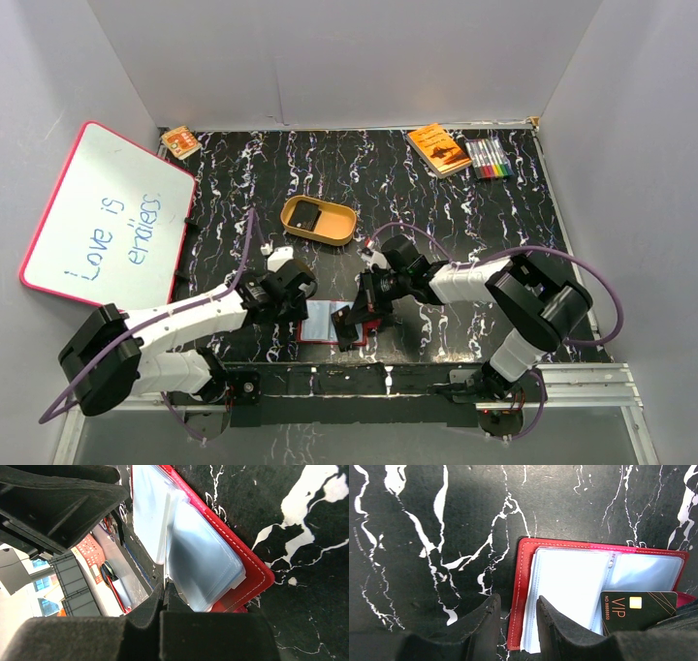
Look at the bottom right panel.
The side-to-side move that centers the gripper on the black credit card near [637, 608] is 99 millimetres right.
